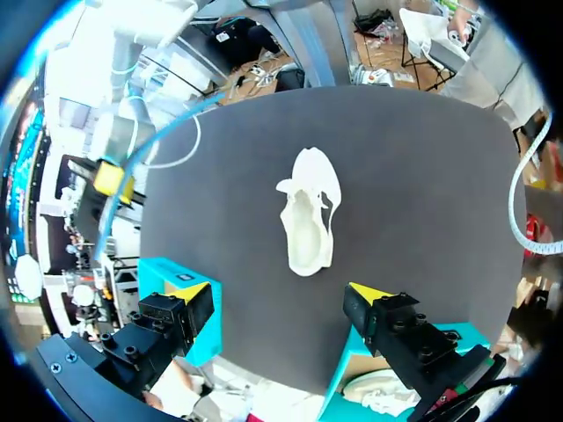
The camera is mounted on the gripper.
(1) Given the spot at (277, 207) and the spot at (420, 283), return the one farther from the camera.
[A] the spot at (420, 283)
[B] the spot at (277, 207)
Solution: B
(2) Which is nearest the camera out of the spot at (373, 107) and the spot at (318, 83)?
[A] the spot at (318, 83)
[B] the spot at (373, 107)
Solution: B
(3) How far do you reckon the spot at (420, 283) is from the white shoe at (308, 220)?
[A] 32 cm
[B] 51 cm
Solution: A
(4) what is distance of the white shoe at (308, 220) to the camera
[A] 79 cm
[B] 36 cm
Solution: B
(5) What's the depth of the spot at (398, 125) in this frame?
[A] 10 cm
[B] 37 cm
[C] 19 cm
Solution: B
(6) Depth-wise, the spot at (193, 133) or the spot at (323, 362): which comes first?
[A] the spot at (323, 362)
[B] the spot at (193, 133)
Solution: A
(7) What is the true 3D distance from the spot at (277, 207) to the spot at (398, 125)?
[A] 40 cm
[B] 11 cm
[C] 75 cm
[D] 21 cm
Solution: A
